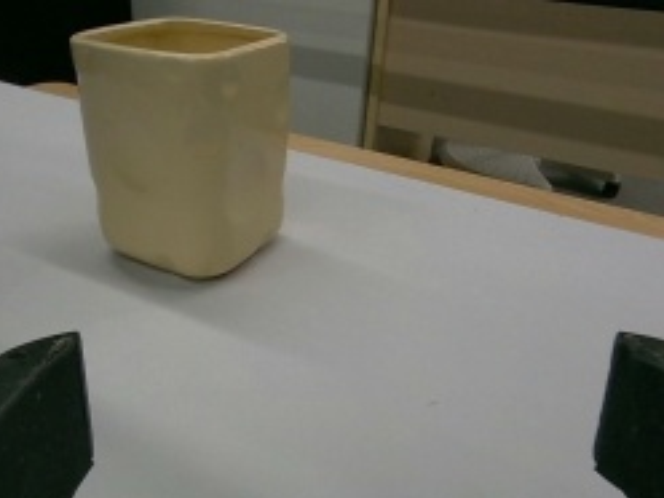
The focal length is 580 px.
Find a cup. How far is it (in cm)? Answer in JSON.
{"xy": [183, 140], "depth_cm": 25.3}
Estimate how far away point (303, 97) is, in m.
1.55
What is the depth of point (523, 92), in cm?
130.8
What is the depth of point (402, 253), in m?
0.34
